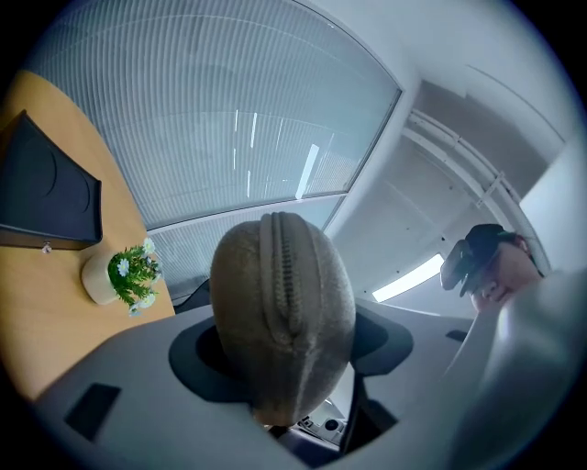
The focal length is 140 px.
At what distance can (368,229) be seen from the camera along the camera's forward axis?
2477 mm

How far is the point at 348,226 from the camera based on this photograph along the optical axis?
2.313 metres

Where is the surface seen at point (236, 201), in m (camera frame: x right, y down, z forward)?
(-0.337, -0.190, 0.795)

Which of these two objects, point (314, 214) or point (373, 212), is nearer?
point (314, 214)

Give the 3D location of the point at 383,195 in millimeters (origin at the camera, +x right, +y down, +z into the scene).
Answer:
(1557, -626, 2063)

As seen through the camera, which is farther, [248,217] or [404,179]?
[404,179]

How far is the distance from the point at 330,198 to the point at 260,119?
0.969 m

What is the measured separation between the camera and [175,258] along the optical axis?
0.830 m

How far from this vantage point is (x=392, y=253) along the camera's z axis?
221.4 cm

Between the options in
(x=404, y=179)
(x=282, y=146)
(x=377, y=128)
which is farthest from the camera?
(x=404, y=179)

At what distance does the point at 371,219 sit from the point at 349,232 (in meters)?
0.492

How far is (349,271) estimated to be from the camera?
121.95 inches

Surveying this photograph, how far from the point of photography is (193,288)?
125.7cm

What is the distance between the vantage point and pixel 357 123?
2.439ft

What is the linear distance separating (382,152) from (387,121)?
351 mm

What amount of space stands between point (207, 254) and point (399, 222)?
8.799ft

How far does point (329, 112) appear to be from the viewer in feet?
2.012
